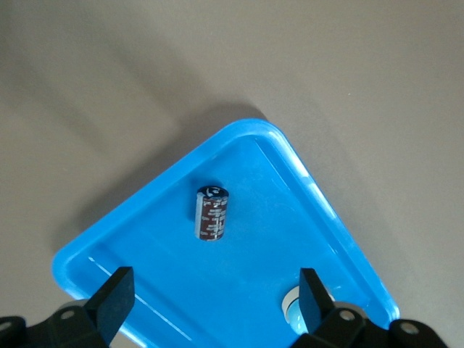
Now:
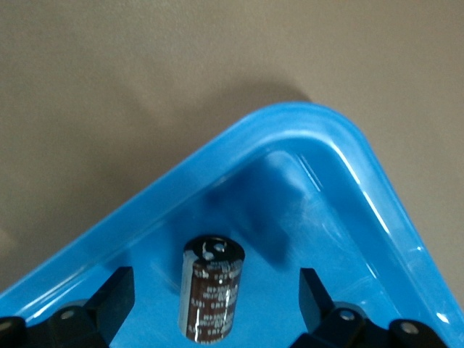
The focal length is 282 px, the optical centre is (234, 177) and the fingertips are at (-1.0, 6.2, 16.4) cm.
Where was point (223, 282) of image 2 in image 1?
[218, 207]
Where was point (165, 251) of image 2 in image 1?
[185, 195]
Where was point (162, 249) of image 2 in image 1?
[183, 194]
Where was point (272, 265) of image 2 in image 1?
[244, 203]
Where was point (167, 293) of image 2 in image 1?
[187, 220]
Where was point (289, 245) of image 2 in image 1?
[254, 191]
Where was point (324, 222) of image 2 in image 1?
[272, 178]
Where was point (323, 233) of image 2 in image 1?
[272, 184]
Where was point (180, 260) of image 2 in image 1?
[195, 198]
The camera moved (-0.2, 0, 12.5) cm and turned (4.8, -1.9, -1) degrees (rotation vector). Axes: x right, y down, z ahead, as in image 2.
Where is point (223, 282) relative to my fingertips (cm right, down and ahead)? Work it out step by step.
Match in image 1: (218, 207)
Lens distortion: small
Without the rotation = (218, 207) rotated by (-4.8, 1.9, 1) degrees = (226, 231)
Parallax in y = 231 - 282 = -51 px
Pixels from centre = 231 - 177 = 54 px
Depth = (focal length × move down - pixels from centre × move ahead) / parallax = (282 × 0 - 54 × 12.5) / (-51) = (0 - 675) / (-51) = -675 / (-51) = 13.2 cm
Right of the camera = (x - centre x) × depth / focal length = (223 - 234) × 13.2 / 282 = -0.5 cm
Down from the camera = (y - centre y) × depth / focal length = (282 - 177) × 13.2 / 282 = 4.9 cm
Offset = (right, down, depth) - fingertips = (-0.5, 4.9, 13.2) - (-1.0, 6.2, 16.4) = (0.5, -1.3, -3.2) cm
If I closed now, would that point be between the fingertips? maybe
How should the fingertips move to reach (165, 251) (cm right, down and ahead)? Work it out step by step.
Match in image 1: (185, 195)
Lens distortion: small
Without the rotation = (185, 195) rotated by (-4.8, 1.9, 1) degrees = (194, 218)
Parallax in y = 218 - 251 = -33 px
Pixels from centre = 218 - 177 = 41 px
Depth = (focal length × move down - pixels from centre × move ahead) / parallax = (282 × 0 - 41 × 12.5) / (-33) = (0 - 512.5) / (-33) = -512.5 / (-33) = 15.5 cm
Right of the camera = (x - centre x) × depth / focal length = (165 - 234) × 15.5 / 282 = -3.8 cm
Down from the camera = (y - centre y) × depth / focal length = (251 - 177) × 15.5 / 282 = 4.1 cm
Offset = (right, down, depth) - fingertips = (-3.8, 4.1, 15.5) - (-1.0, 6.2, 16.4) = (-2.8, -2.1, -0.9) cm
If I closed now, would that point be between the fingertips? no
